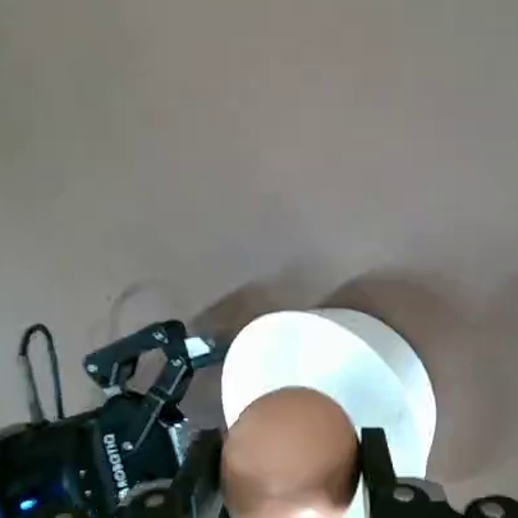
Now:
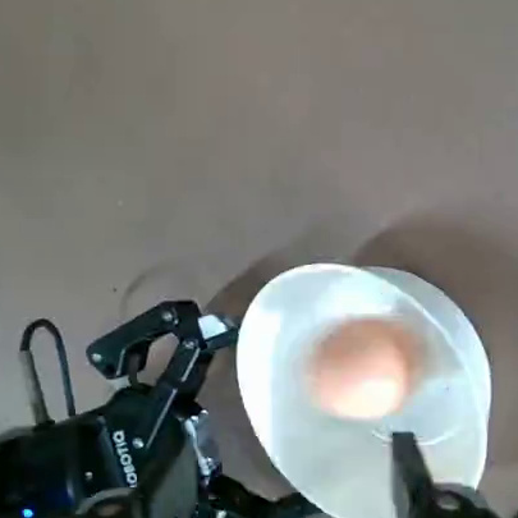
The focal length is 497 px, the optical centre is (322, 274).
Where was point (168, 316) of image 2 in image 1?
[158, 336]
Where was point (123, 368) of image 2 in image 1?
[116, 379]
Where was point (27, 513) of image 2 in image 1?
[25, 505]
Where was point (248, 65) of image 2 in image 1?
[238, 116]
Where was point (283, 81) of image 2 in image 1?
[268, 135]
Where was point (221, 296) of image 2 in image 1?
[206, 315]
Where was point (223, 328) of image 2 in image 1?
[206, 349]
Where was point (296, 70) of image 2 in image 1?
[280, 127]
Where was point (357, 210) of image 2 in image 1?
[328, 255]
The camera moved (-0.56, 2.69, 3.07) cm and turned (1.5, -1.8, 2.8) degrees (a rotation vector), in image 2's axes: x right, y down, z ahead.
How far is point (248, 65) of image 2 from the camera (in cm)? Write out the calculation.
Same point in image 1: (238, 116)
Lens distortion: small
Without the rotation = (238, 116) rotated by (-1.5, 1.8, -2.8) degrees = (247, 135)
Parallax in y = 135 - 65 = 70 px
Pixels from centre = 135 - 274 = -139 px
Depth = (focal length × move down - pixels from centre × move ahead) / parallax = (497 × 2.69 - (-139) × 3.07) / 70 = (1336.93 - (-426.73)) / 70 = 1763.66 / 70 = 25.2 cm
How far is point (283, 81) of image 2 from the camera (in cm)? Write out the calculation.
Same point in image 1: (268, 135)
Lens distortion: small
Without the rotation = (268, 135) rotated by (-1.5, 1.8, -2.8) degrees = (278, 152)
Parallax in y = 152 - 81 = 71 px
Pixels from centre = 152 - 274 = -122 px
Depth = (focal length × move down - pixels from centre × move ahead) / parallax = (497 × 2.69 - (-122) × 3.07) / 71 = (1336.93 - (-374.54)) / 71 = 1711.47 / 71 = 24.1 cm
